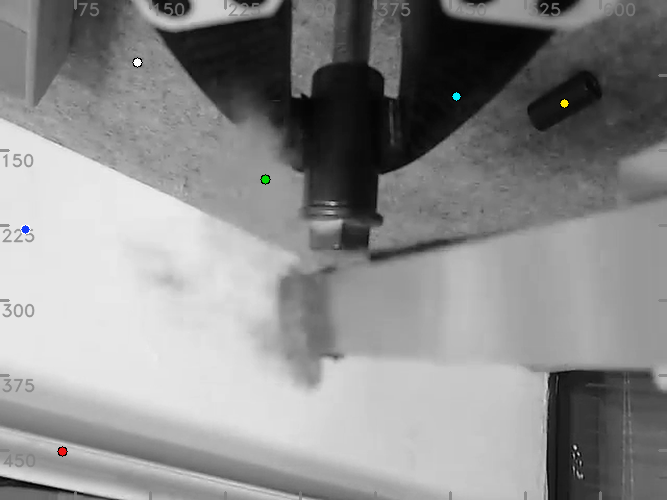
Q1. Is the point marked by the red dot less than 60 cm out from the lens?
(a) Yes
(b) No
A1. (a)

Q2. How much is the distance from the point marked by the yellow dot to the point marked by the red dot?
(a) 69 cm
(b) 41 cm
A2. (b)

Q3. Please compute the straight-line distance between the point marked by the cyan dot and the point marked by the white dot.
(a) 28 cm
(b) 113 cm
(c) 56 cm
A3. (a)

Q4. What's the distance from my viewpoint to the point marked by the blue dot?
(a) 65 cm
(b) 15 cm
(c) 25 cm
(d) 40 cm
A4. (d)

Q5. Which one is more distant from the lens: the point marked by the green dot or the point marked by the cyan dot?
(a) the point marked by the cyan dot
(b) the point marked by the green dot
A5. (b)

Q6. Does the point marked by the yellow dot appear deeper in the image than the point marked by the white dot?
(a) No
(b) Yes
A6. (a)

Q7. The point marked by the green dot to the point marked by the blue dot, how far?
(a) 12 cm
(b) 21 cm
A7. (b)

